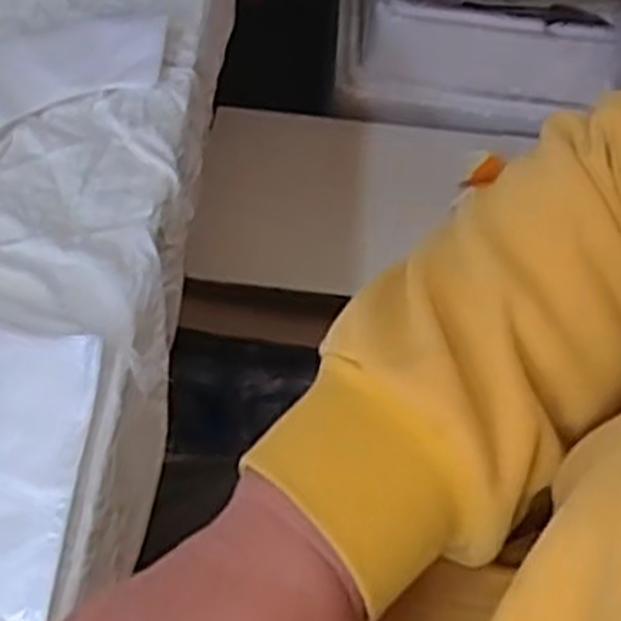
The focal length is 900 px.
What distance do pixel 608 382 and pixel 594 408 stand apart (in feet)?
0.035

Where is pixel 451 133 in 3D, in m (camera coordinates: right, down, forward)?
(0.141, -0.179, 0.890)

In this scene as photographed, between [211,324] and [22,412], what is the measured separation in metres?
0.333

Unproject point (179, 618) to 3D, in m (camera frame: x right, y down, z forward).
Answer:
(-0.040, 0.091, 0.285)

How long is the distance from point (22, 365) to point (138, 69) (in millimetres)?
219

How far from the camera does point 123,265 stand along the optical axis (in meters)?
0.470

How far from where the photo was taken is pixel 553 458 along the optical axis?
1.065ft

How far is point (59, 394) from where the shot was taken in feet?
1.359

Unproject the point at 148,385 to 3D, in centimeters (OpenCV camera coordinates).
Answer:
(-7.9, 3.5, 44.3)

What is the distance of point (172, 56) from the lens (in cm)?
56.3

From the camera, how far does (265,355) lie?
2.505ft

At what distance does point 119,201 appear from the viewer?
1.609 ft

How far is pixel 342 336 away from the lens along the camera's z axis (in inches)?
13.52

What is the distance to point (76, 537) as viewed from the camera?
15.22 inches

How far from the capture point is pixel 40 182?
0.502 metres
